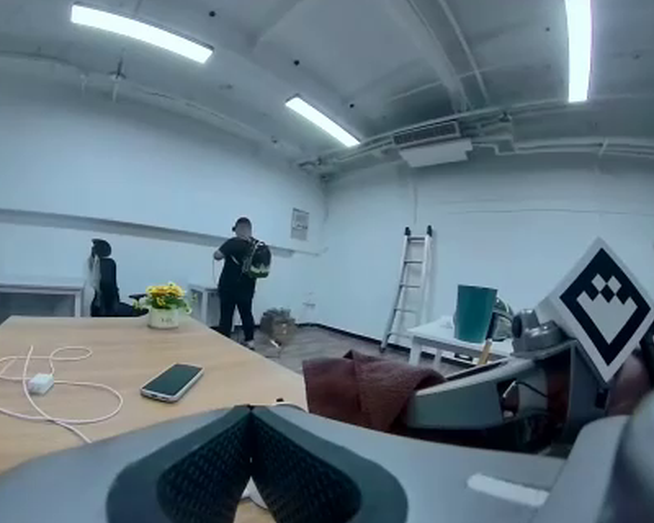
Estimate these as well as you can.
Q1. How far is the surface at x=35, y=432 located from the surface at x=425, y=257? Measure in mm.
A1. approx 3984 millimeters

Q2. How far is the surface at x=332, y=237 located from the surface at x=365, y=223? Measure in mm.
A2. approx 713 millimeters

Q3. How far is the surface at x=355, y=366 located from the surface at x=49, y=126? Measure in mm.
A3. approx 3581 millimeters

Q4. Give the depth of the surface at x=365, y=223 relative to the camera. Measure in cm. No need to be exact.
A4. That's 453 centimeters.

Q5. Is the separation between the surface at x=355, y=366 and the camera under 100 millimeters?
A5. No.

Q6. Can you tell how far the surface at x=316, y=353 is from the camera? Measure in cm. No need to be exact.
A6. The camera is 307 centimeters from the surface at x=316, y=353.

